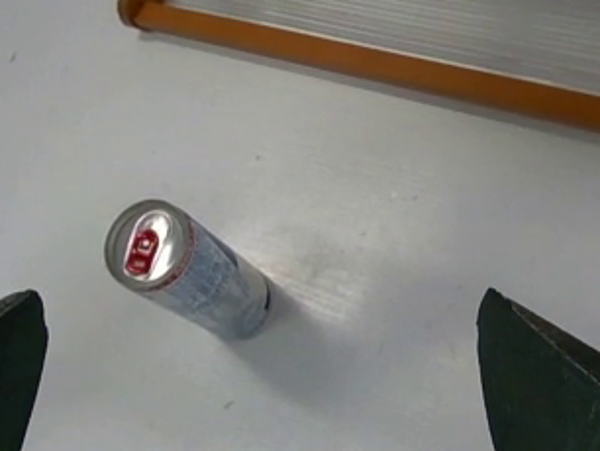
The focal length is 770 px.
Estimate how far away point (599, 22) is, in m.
0.516
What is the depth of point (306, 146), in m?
0.562
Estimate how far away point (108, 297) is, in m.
0.575
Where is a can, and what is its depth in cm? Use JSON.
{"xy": [161, 255], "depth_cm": 41.4}
